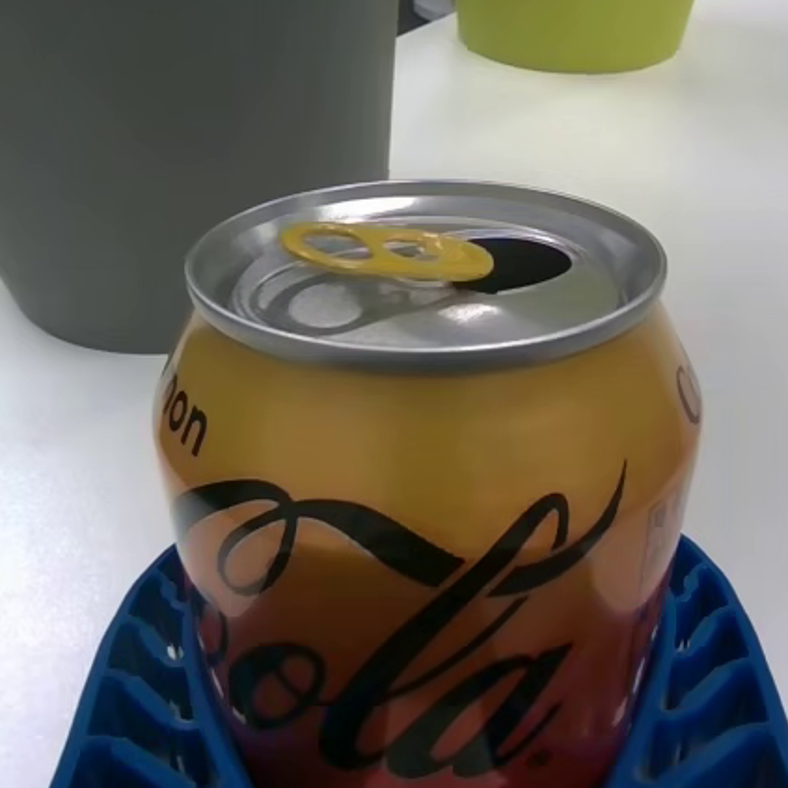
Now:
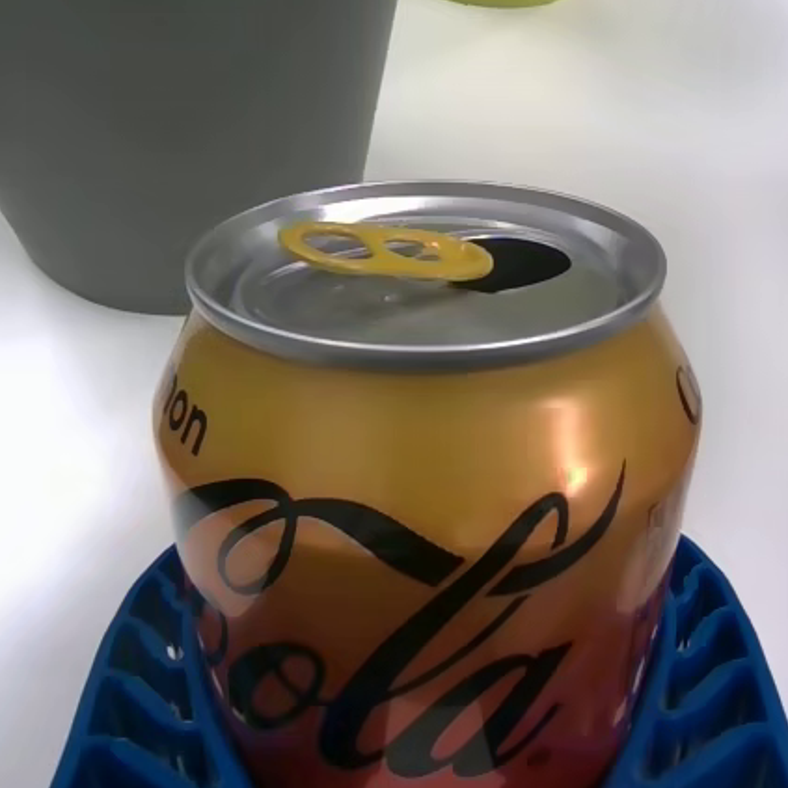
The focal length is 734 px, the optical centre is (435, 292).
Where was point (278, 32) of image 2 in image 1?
out of view
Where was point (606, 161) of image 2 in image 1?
[692, 215]
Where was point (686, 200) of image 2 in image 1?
out of view
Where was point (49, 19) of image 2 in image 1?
out of view
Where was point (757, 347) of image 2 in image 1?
out of view
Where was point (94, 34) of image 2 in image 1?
out of view
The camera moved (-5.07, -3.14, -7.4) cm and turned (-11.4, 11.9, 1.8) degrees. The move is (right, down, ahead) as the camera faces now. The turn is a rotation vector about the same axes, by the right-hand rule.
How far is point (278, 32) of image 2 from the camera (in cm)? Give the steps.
Match in image 1: out of view, so can't triangulate
Estimated depth ≈ 21.5 cm
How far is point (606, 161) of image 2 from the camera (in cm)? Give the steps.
Match in image 1: (692, 215)
Lens distortion: small
With the camera's turn undone = (692, 215) rotated by (11.4, -11.9, -1.8) degrees = (532, 64)
Disparity in y = 64 − 161 = -97 px
Pixels from centre = 64 − 292 = -228 px
Depth = (focal length × move down − pixels from centre × move ahead) ÷ disparity = (734 × (-3.14) − (-228) × (-7.4)) ÷ (-97) = (-2304.76 − 1687.2) ÷ (-97) = -3991.96 ÷ (-97) = 41.2 cm
